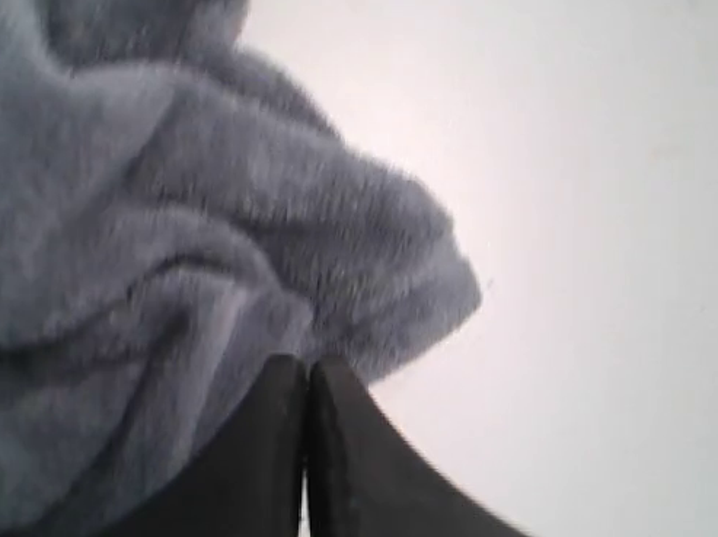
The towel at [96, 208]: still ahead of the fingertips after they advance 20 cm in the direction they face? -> nope
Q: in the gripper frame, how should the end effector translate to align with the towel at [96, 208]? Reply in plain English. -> Slide 5.1 cm to the left and 1.9 cm up.
